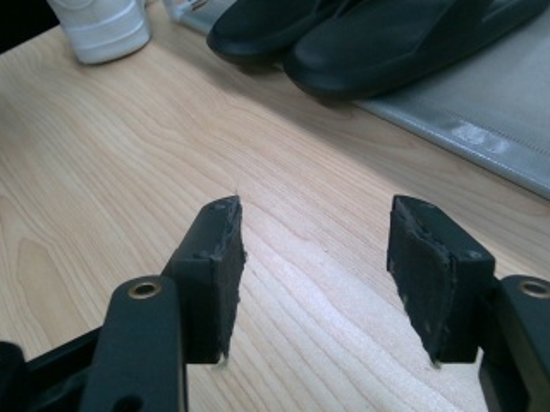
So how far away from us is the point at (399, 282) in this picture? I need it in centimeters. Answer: 9.6cm
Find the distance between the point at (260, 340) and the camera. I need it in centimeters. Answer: 18.2cm
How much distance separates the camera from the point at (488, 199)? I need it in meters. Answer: 0.203m
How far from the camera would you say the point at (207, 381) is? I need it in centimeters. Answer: 17.5cm
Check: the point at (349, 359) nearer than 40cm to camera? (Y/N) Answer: Y
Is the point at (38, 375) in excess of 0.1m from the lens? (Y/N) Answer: N
